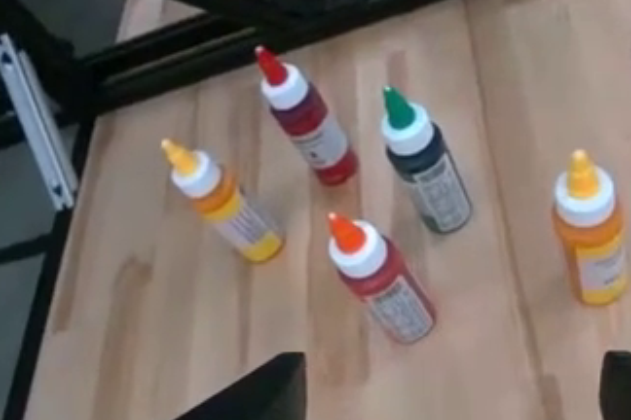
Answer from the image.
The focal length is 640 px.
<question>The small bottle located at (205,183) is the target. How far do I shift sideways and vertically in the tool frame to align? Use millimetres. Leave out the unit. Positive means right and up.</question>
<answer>(-138, -28)</answer>
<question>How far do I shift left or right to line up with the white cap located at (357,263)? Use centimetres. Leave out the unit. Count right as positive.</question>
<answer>-3.7</answer>
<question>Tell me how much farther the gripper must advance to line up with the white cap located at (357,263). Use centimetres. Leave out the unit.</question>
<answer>21.0</answer>
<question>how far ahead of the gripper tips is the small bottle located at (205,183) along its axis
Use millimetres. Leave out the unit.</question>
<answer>295</answer>
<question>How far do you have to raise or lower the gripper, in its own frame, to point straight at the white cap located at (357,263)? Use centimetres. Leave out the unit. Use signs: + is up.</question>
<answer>-5.1</answer>
